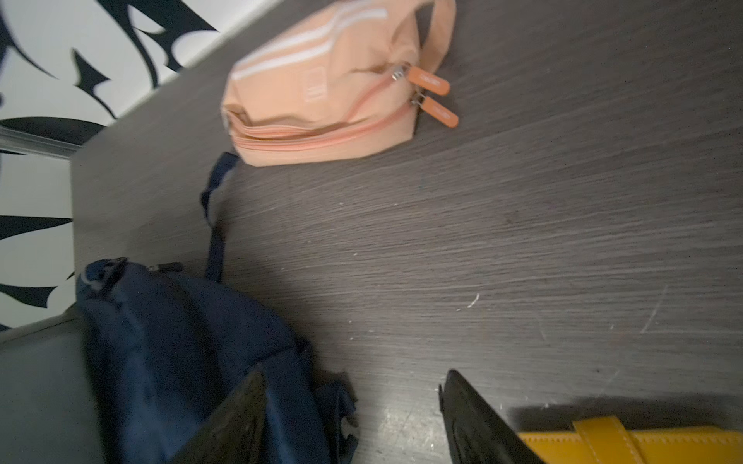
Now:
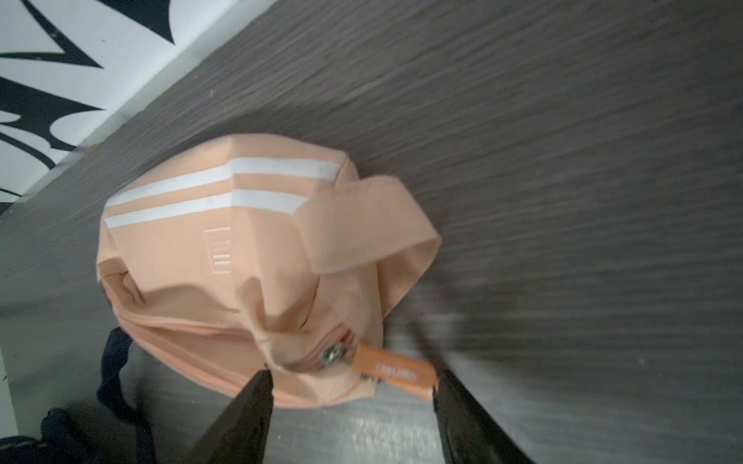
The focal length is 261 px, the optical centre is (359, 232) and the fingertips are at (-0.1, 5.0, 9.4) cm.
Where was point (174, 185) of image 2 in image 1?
[289, 42]
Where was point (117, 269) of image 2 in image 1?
[235, 110]
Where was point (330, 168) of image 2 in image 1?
out of view
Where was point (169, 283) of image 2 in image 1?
[272, 115]
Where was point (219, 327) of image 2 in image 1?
[309, 129]
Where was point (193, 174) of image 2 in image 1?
[304, 33]
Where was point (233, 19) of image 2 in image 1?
out of view
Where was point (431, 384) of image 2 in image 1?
[446, 88]
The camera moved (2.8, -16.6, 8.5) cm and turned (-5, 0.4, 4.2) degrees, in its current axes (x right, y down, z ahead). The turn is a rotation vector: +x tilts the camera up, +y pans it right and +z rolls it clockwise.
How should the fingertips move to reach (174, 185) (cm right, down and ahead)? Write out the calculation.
In image 1: (289, 42)
Lens distortion: small, but non-square pixels can throw off triangulation
Depth by eye ≈ 14.4 cm
Right of the camera ≈ -10.2 cm
Down from the camera ≈ -2.4 cm
From the fingertips = (right, down, depth) - fingertips = (-10.2, -2.4, 14.4) - (-0.1, 5.0, 9.4) = (-10.1, -7.4, 5.0) cm
If I closed now, would that point be between the fingertips? no
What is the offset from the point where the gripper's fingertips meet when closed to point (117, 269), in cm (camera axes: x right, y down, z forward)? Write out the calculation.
In image 1: (235, 110)
Lens distortion: small, but non-square pixels can throw off triangulation
Depth by eye ≈ 17.7 cm
Right of the camera = (x - centre x) · depth / focal length = (117 - 359) · 17.7 / 261 = -16.4 cm
Down from the camera = (y - centre y) · depth / focal length = (269 - 232) · 17.7 / 261 = 2.5 cm
From the fingertips = (right, down, depth) - fingertips = (-16.4, 2.5, 17.7) - (-0.1, 5.0, 9.4) = (-16.3, -2.5, 8.3) cm
If I closed now, would that point be between the fingertips? no
